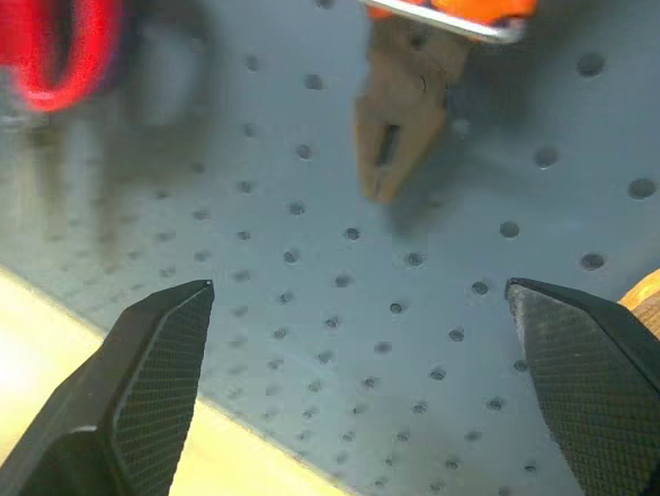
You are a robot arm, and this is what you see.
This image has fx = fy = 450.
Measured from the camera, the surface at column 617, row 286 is 5.0 inches away.
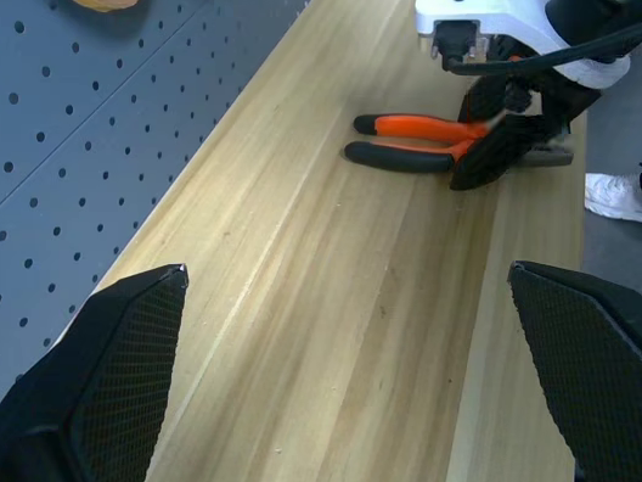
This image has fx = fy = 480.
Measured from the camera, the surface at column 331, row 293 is 11.2 inches away.
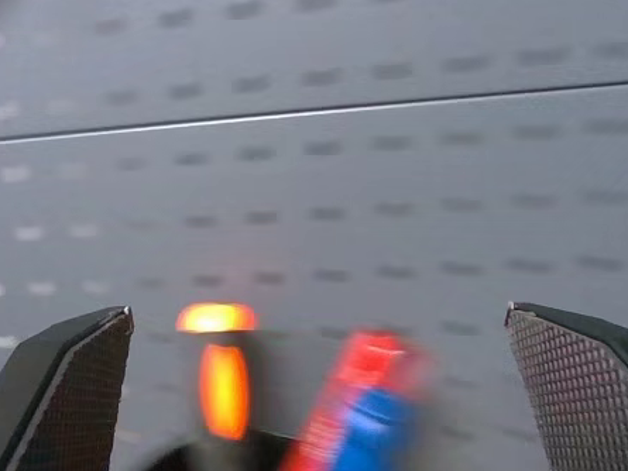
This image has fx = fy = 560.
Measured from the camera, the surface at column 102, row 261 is 9.4 inches away.
